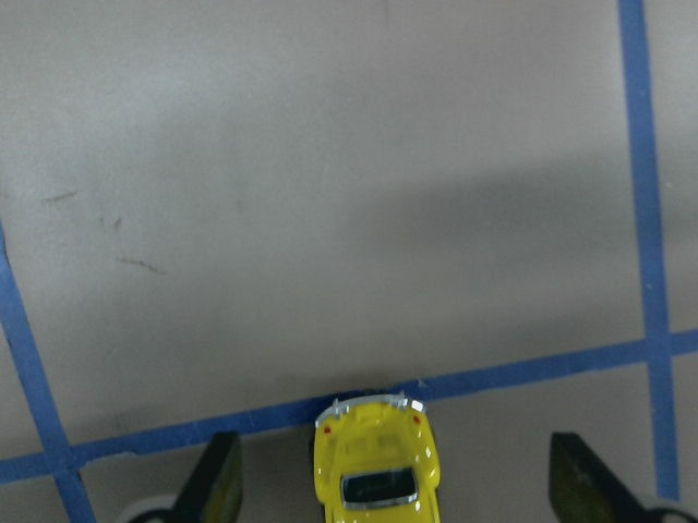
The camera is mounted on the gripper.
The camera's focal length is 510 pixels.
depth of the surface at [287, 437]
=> 20.2 centimeters
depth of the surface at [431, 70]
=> 18.2 centimeters
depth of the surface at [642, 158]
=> 19.0 centimeters
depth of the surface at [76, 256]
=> 18.8 centimeters
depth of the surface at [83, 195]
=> 18.5 centimeters
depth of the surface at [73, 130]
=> 18.1 centimeters
